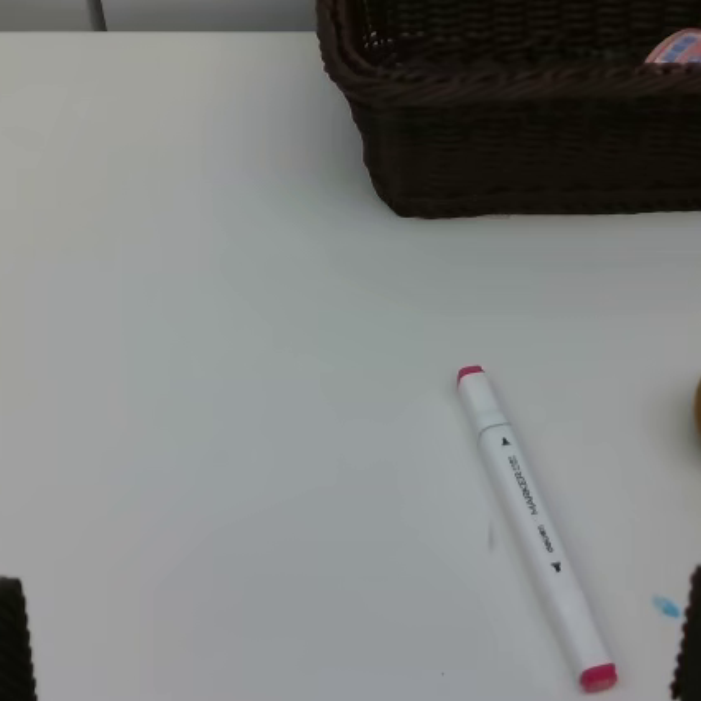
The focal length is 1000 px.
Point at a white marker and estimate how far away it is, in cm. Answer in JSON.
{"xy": [533, 526], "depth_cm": 40.4}
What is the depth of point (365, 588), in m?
0.40
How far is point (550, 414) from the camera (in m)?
0.46
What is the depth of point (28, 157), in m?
0.59
